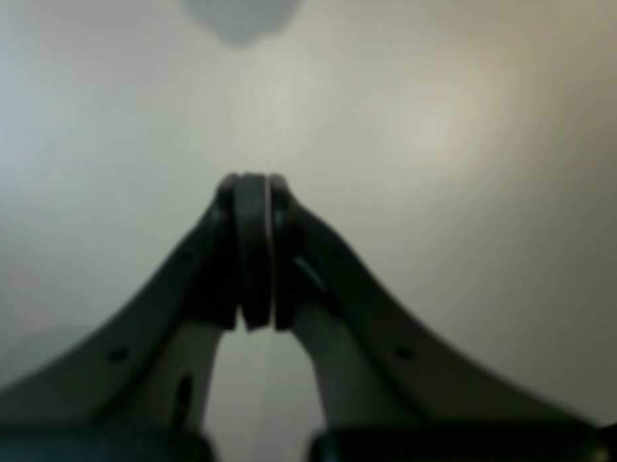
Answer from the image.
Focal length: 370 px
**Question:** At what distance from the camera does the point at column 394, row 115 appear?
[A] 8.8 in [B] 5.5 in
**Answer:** A

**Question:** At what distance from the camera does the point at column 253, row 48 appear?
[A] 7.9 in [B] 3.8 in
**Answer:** A

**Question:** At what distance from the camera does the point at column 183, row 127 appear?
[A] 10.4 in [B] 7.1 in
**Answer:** B

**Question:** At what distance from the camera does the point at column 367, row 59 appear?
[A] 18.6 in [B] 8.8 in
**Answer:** B

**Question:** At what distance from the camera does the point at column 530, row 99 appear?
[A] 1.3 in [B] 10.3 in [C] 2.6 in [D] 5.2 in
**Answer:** B

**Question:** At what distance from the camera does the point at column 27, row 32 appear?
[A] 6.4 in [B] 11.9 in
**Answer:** A

